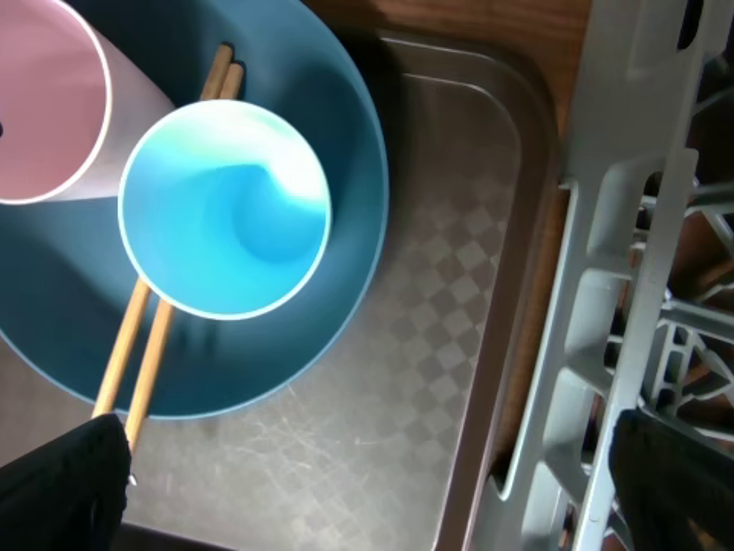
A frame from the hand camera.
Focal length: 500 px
Q: Which side of the image, right or left, is farther from the pinkish-white cup seen at [17, 51]?
A: right
Q: Which border of the image, left or right, is nearer to the light blue cup seen at [225, 201]?
A: left
Q: Should someone behind the camera, looking the same way, grab the pinkish-white cup seen at [17, 51] with their right or left hand to avoid reaching across their body?
A: left
